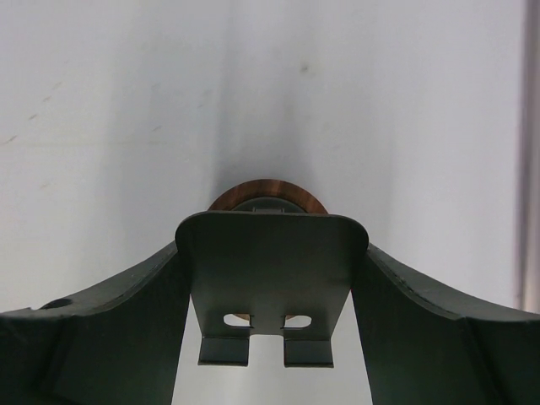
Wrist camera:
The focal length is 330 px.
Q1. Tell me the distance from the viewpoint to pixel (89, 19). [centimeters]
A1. I'd estimate 22.4 cm.

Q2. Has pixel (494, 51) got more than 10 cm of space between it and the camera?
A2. Yes.

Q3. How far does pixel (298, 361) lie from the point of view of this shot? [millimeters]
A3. 161 mm or so.

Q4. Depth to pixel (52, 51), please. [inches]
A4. Pixel (52, 51) sits about 8.7 in away.

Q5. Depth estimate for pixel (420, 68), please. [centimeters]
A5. Roughly 24.9 cm from the viewpoint.

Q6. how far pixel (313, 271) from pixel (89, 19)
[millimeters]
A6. ~229 mm

